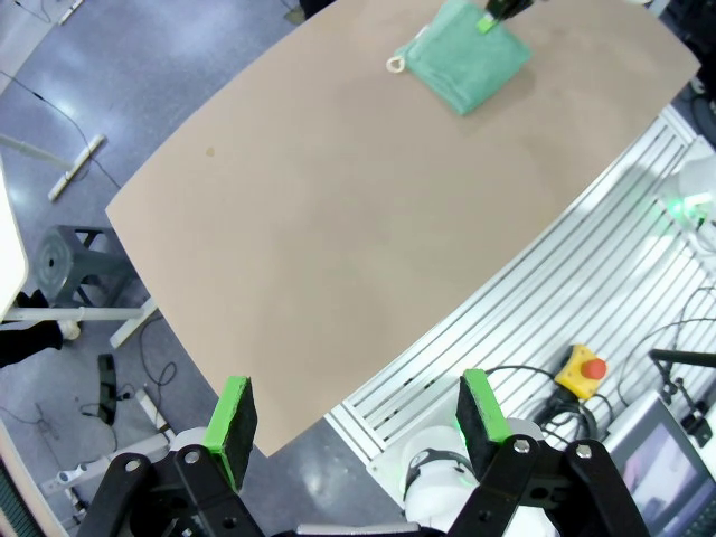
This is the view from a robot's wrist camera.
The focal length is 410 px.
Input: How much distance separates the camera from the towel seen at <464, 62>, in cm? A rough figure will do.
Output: Approximately 61 cm.
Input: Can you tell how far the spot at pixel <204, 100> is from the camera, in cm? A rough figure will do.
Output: Depth: 173 cm.
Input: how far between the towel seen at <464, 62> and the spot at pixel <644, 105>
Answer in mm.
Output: 363 mm
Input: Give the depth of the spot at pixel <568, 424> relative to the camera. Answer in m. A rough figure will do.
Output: About 0.69 m.
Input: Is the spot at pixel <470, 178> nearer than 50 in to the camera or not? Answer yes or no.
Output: yes
